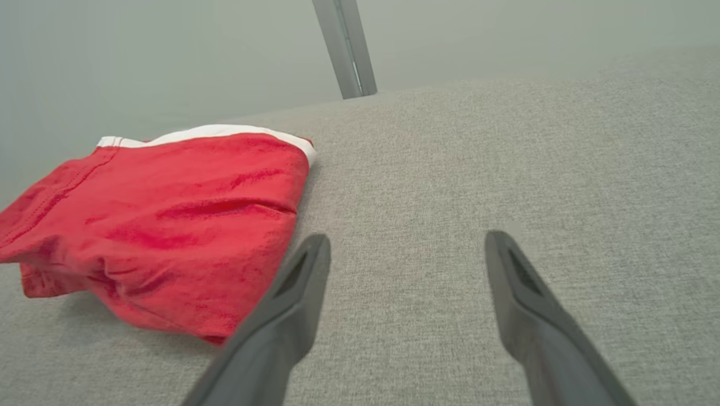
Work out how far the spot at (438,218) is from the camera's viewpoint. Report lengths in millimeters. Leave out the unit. 237
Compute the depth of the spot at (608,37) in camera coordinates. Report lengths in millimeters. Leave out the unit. 652
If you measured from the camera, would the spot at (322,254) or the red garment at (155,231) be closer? spot at (322,254)
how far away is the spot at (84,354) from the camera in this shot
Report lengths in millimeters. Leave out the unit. 232
